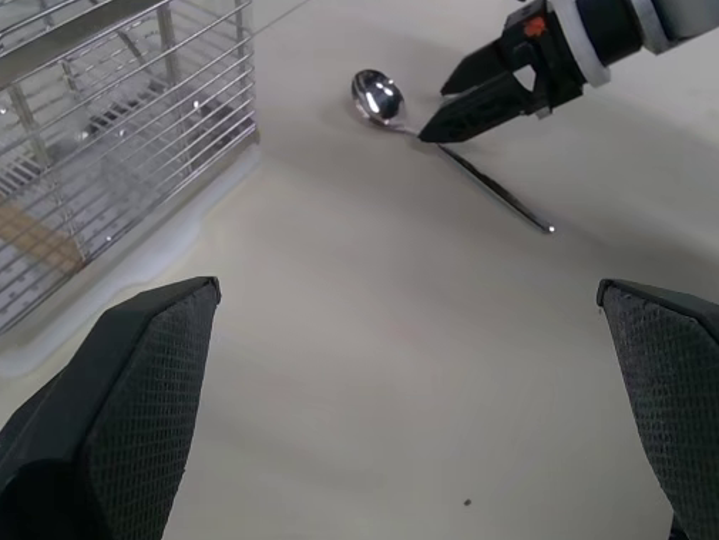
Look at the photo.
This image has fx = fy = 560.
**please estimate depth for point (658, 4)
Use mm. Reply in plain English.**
The depth of point (658, 4) is 290 millimeters.

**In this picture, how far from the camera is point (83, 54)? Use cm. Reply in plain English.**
In camera coordinates, point (83, 54) has a depth of 22.8 centimeters.

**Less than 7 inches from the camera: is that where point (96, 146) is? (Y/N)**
N.

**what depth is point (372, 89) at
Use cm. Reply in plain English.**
In camera coordinates, point (372, 89) has a depth of 37.4 centimeters.

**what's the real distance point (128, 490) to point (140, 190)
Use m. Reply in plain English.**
Point (140, 190) lies at a distance from point (128, 490) of about 0.256 meters.

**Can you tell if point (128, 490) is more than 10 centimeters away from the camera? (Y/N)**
N.

